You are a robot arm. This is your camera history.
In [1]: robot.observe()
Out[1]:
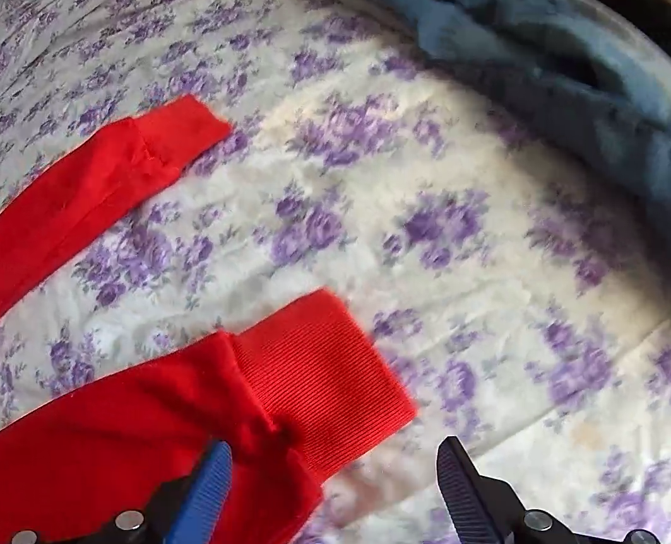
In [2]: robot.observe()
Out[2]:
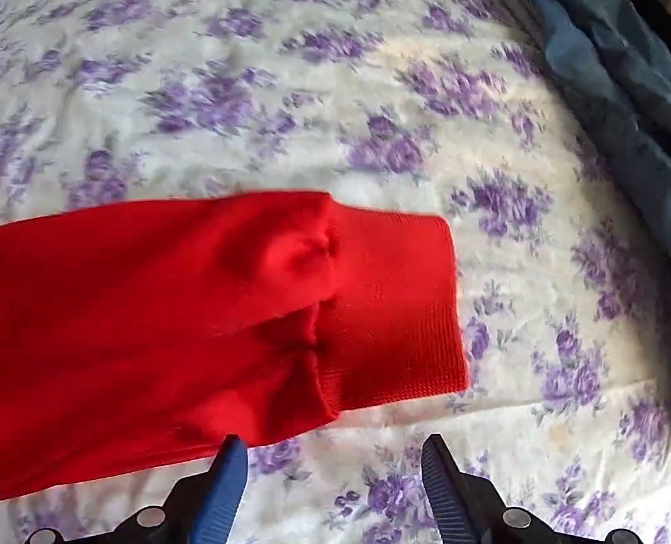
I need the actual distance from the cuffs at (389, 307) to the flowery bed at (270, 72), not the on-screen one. 18 cm
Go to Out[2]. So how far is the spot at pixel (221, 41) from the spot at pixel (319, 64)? 7 cm
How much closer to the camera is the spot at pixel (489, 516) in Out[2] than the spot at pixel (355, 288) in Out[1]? 12 cm
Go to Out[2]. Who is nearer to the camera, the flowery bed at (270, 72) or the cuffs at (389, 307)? The cuffs
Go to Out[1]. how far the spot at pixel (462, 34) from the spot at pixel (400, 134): 13 cm
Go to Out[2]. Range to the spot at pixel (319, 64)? 23 cm
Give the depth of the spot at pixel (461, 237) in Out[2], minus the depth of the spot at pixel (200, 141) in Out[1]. -5 cm
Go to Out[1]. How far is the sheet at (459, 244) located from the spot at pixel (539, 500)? 13 cm
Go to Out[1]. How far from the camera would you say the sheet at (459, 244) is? 20 cm
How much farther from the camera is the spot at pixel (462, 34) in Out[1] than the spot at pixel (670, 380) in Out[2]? 9 cm
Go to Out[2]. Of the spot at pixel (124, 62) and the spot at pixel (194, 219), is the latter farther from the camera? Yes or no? No
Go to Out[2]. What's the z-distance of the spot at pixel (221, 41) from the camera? 23 cm
